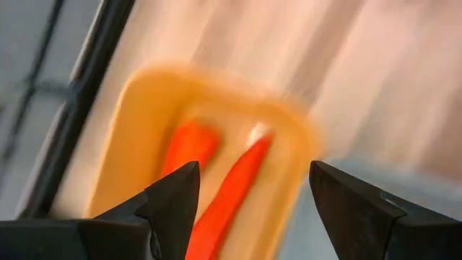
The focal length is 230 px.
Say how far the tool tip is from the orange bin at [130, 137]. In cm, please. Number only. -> 12.1
